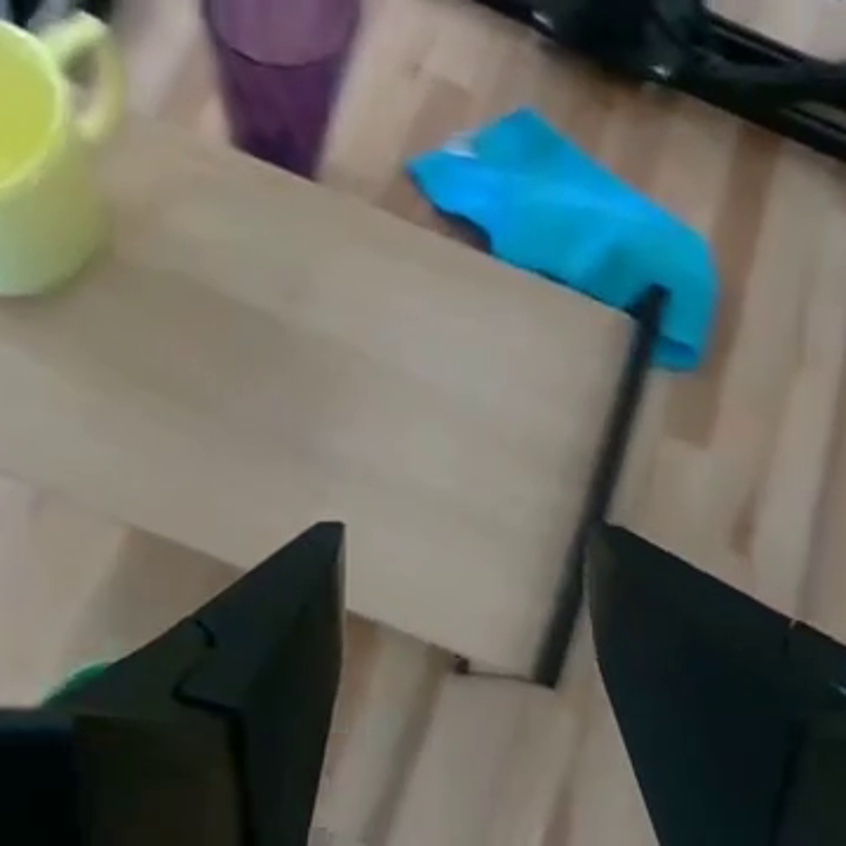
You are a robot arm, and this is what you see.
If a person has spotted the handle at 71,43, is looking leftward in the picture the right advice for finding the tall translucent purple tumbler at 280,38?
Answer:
no
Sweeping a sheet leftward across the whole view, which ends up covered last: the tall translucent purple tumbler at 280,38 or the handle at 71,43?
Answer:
the handle
